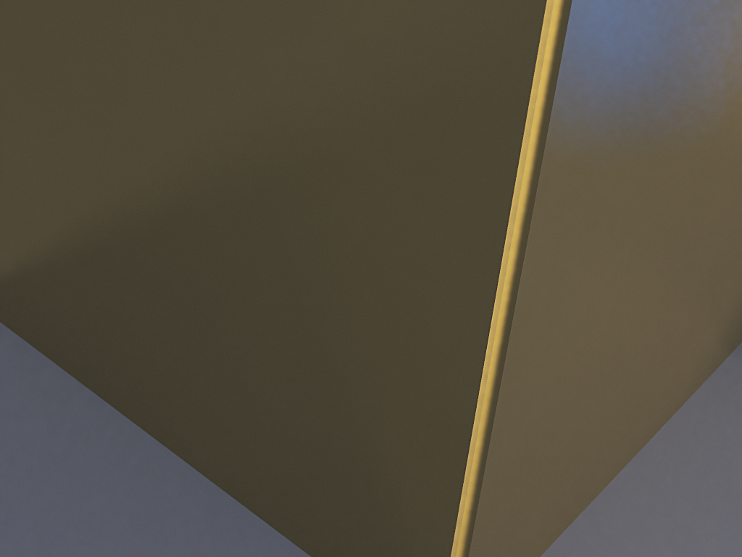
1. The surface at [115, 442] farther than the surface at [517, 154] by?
237 mm
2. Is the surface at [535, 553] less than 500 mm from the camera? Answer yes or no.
no
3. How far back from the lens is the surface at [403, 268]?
514 mm
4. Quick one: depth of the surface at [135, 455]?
686 mm
